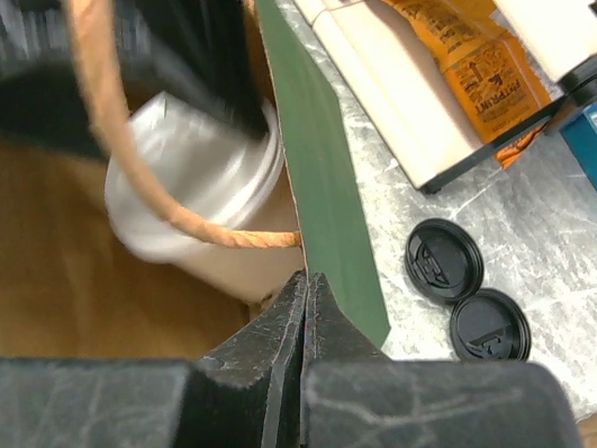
For this photo, is the spot at <61, 12> or the spot at <270, 135> closer to the camera?
Answer: spot at <61, 12>
At what distance from the camera does the spot at <389, 193> appear? Give it in inches. No need to be exact.
Answer: 19
From the camera, how far is the spot at <256, 50>? Give it in inches. No need to be exact.
Answer: 7
I want to know how far the spot at <201, 247> is from the camera. Give it in inches. No need to be exact.
Answer: 7
How far from the spot at <61, 12> is the spot at <389, 193>? Give it in inches. No need to be exact.
Answer: 17
